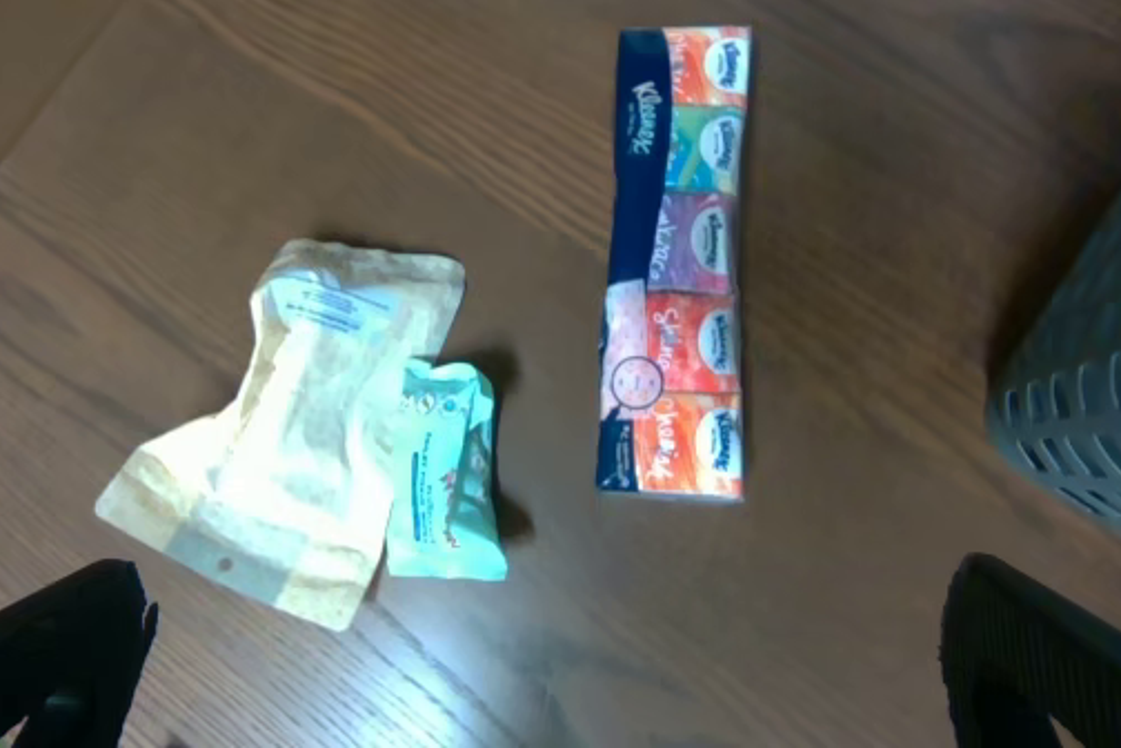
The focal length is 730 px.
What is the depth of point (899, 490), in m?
0.408
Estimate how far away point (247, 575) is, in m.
0.412
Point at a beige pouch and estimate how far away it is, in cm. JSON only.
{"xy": [252, 493], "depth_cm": 42.0}
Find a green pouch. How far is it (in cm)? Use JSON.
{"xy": [445, 546], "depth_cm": 39.0}
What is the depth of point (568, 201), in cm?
46.3
